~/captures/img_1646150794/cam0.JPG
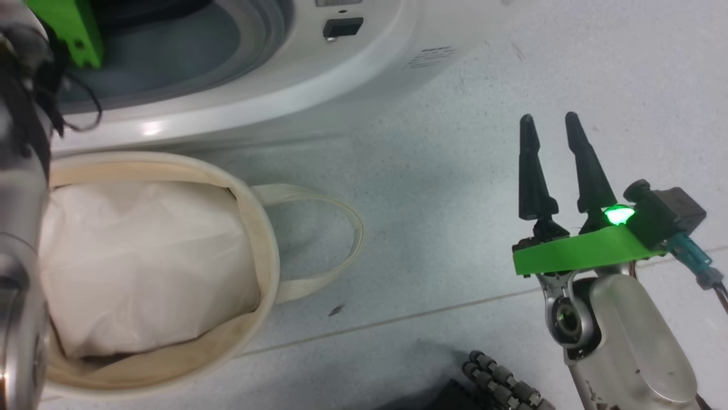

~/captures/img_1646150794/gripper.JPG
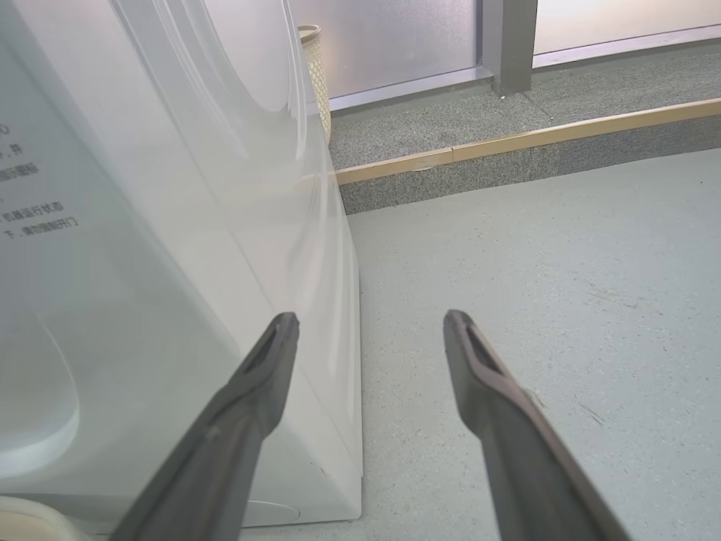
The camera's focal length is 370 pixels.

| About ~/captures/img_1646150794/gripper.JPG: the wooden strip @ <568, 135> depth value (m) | 0.702 |
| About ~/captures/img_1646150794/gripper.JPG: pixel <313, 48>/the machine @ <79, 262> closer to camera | machine @ <79, 262> |
